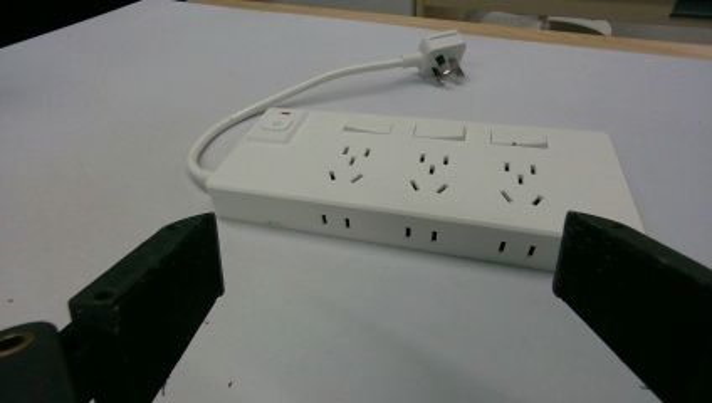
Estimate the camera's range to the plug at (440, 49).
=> 29.6 cm
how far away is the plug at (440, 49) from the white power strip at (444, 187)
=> 16.5 cm
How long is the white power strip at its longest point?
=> 20.9 cm
